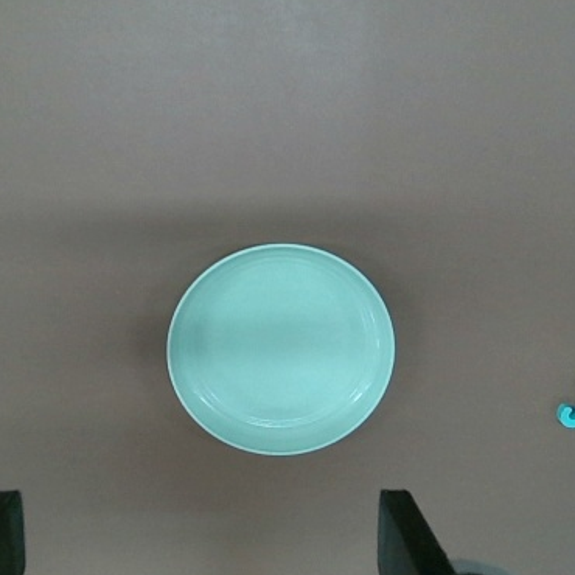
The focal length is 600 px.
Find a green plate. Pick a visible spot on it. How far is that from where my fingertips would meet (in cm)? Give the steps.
Where the fingertips would meet: at (203, 503), depth ≈ 16.4 cm
Green plate: at (283, 338), depth ≈ 54.3 cm
Forward = object depth - fingertip depth = 54.3 - 16.4 = 37.9 cm
Right of the fingertips ≈ 4.9 cm
Down from the fingertips ≈ -0.6 cm
Distance = √(forward² + right² + down²) = √(37.9² + 4.9² + (-0.6)²) = 38.2 cm
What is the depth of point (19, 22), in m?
0.476
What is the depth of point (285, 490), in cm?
59.0
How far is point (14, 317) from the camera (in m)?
0.543
